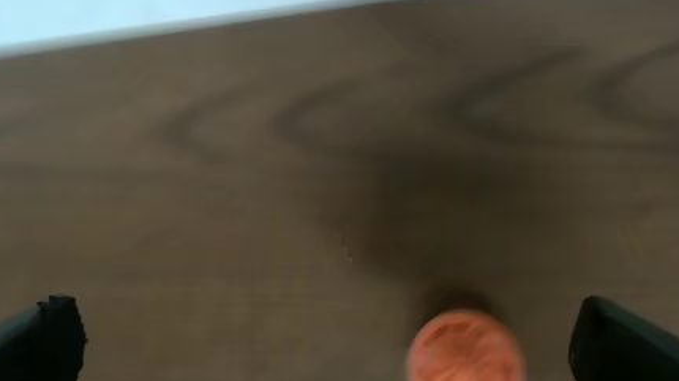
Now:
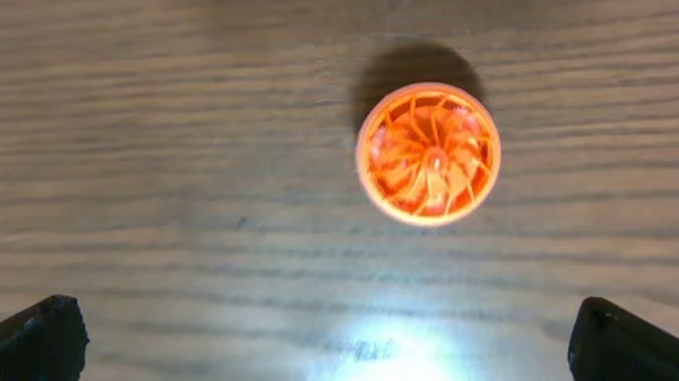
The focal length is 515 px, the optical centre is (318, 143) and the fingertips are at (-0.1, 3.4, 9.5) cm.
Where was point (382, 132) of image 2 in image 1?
[428, 346]
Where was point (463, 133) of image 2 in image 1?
[491, 355]
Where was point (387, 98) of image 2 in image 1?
[435, 319]
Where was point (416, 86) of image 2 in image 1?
[459, 312]
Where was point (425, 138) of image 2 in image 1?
[459, 352]
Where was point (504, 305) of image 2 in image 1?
out of view
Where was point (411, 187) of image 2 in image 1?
out of view
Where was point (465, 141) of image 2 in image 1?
[491, 361]
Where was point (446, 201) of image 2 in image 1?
out of view
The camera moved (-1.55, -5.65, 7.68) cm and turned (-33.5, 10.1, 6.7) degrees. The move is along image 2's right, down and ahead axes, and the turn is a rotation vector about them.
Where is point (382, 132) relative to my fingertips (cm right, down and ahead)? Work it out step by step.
Same point in image 1: (428, 346)
Lens distortion: small
With the camera's turn undone = (428, 346) rotated by (33.5, -10.1, -6.7) degrees = (335, 25)
Disparity in y = 25 - 132 = -107 px
Pixels from centre = 25 - 143 = -118 px
Depth = (focal length * move down - pixels from centre * move ahead) / disparity = (515 * (-5.65) - (-118) * 7.68) / (-107) = (-2909.75 - (-906.24)) / (-107) = -2003.51 / (-107) = 18.7 cm
Right of the camera = (x - centre x) * depth / focal length = (382 - 318) * 18.7 / 515 = 2.3 cm
Down from the camera = (y - centre y) * depth / focal length = (132 - 143) * 18.7 / 515 = -0.4 cm
From the fingertips = (right, down, depth) - fingertips = (2.3, -0.4, 18.7) - (-0.1, 3.4, 9.5) = (2.4, -3.8, 9.2) cm
If I closed now, would that point be between the fingertips? no
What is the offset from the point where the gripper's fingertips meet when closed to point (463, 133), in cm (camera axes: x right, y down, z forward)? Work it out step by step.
Same point in image 1: (491, 355)
Lens distortion: small
With the camera's turn undone = (491, 355) rotated by (33.5, -10.1, -6.7) degrees = (391, 25)
Disparity in y = 25 - 133 = -108 px
Pixels from centre = 25 - 143 = -118 px
Depth = (focal length * move down - pixels from centre * move ahead) / disparity = (515 * (-5.65) - (-118) * 7.68) / (-108) = (-2909.75 - (-906.24)) / (-108) = -2003.51 / (-108) = 18.6 cm
Right of the camera = (x - centre x) * depth / focal length = (463 - 318) * 18.6 / 515 = 5.2 cm
Down from the camera = (y - centre y) * depth / focal length = (133 - 143) * 18.6 / 515 = -0.4 cm
From the fingertips = (right, down, depth) - fingertips = (5.2, -0.4, 18.6) - (-0.1, 3.4, 9.5) = (5.3, -3.8, 9.1) cm
If I closed now, would that point be between the fingertips? no
